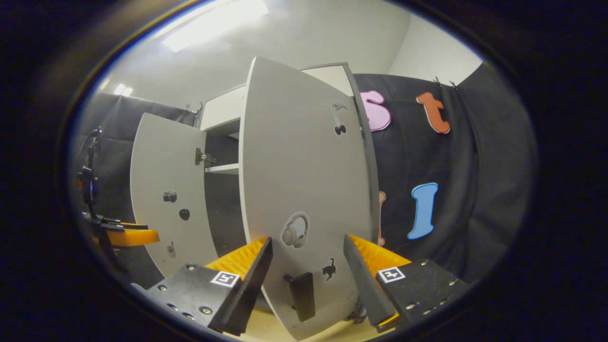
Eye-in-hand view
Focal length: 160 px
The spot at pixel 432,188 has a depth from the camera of 49.8cm.
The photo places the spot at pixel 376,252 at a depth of 10.0cm.
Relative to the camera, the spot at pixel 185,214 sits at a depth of 32.6cm.
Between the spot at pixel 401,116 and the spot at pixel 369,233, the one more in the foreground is the spot at pixel 369,233.
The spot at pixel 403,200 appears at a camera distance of 53.8cm.
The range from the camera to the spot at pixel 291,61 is 133.3cm.
